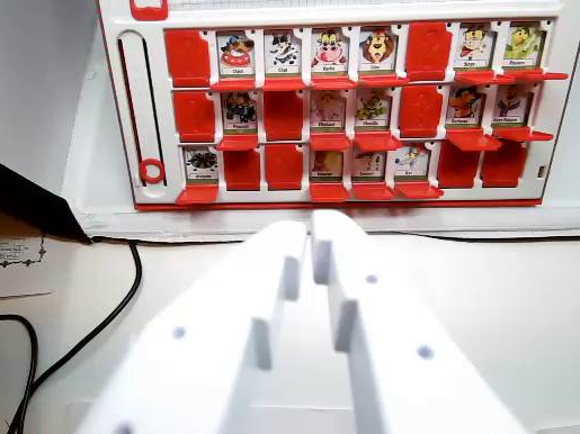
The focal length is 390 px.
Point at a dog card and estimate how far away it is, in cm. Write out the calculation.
Position in the image: (235, 48)
Opposite edges: (235, 32), (235, 77)
Size in the image = 77 - 32 = 45 px
Real size ≈ 2.9 cm
Distance from the camera = focal length · real size / size in the image = 390 · 2.9 / 45 = 25.1 cm
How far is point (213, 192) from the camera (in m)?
0.29
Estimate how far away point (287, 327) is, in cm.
29.0
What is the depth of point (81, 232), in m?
0.31
